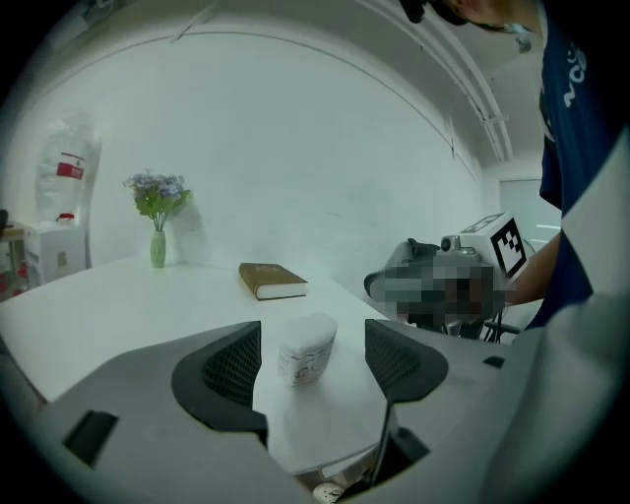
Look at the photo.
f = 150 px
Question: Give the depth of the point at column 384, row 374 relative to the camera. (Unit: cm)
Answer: 6.3

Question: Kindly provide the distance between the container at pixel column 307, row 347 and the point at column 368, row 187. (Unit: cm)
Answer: 82.3

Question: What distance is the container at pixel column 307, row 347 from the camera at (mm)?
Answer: 145

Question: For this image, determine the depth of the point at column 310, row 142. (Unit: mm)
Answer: 622

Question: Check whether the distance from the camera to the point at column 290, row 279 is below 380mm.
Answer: No

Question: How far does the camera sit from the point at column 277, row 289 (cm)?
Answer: 41.0

